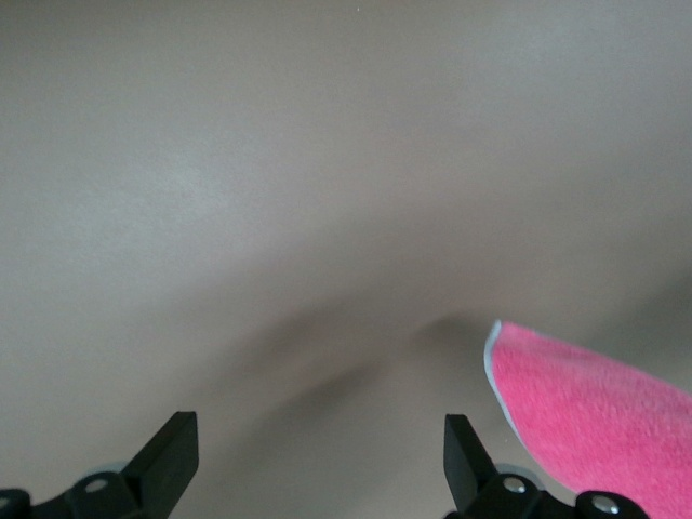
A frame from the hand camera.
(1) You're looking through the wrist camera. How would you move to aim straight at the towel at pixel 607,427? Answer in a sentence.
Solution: Adjust 17.8 cm right and 5.3 cm down.
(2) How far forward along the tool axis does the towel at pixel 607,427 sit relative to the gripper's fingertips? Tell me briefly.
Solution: 10.2 cm forward.
